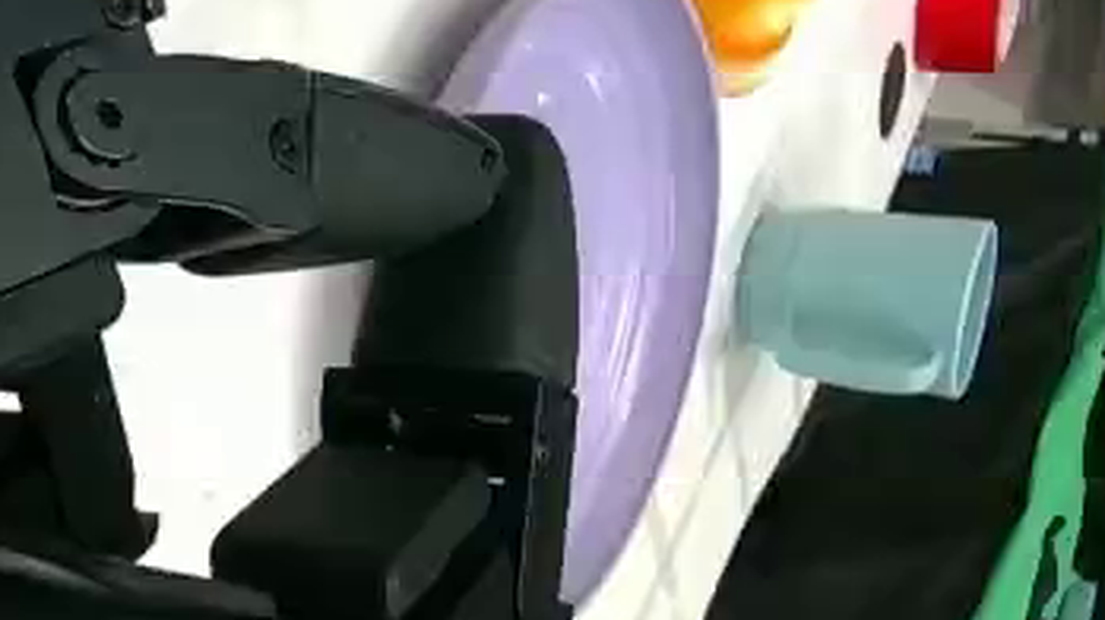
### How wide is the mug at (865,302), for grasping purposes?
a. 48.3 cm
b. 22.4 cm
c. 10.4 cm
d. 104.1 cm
c

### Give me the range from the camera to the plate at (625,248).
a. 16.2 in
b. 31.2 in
a

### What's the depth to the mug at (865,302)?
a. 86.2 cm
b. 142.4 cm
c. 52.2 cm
c

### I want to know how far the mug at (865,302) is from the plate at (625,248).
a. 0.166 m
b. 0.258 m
a

